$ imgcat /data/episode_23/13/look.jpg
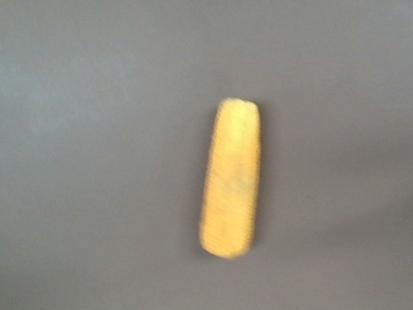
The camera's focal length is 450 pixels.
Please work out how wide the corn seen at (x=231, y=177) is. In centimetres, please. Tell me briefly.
Around 5.2 cm, I'd say.
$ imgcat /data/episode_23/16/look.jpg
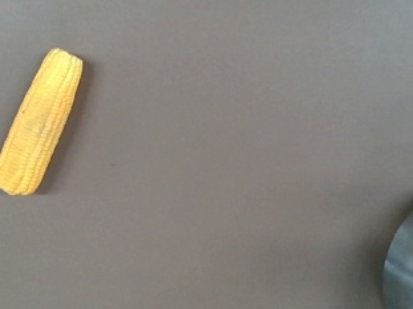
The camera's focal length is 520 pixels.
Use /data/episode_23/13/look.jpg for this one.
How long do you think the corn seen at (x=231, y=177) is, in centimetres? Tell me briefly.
Approximately 15.5 cm.
